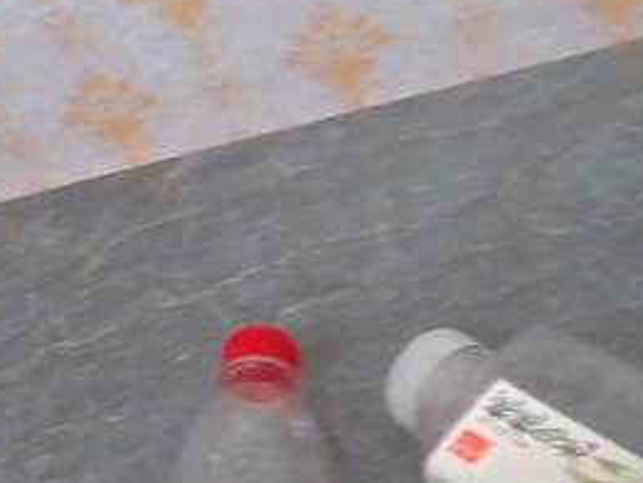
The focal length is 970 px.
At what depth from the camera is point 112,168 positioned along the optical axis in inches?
23.71

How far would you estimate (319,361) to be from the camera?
1.375 feet

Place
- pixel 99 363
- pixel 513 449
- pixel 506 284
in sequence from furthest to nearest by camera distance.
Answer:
pixel 99 363 > pixel 506 284 > pixel 513 449

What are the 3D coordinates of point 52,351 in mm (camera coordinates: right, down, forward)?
(-139, 56, 485)

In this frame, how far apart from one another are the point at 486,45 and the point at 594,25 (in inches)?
2.15

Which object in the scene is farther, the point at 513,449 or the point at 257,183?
the point at 257,183

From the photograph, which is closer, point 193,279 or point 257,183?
point 193,279

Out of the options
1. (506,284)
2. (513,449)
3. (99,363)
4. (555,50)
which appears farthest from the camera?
(555,50)

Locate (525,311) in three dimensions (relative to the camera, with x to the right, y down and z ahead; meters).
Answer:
(0.083, 0.030, 0.402)

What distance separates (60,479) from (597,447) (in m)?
0.242

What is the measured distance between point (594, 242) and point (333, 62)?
194 mm

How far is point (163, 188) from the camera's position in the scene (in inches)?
22.18

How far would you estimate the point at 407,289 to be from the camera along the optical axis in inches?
17.12

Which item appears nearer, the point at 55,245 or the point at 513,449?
the point at 513,449

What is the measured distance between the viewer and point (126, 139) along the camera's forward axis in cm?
59.0

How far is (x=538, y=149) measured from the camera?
0.479m

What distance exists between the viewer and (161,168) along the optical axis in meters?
0.581

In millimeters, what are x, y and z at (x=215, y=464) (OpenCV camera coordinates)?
(-36, 76, 322)

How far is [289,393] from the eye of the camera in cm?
35.9

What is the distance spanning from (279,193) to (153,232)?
74mm

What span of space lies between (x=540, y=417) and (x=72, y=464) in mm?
221

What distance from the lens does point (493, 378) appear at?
0.319m

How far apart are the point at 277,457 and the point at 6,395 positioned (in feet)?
0.684
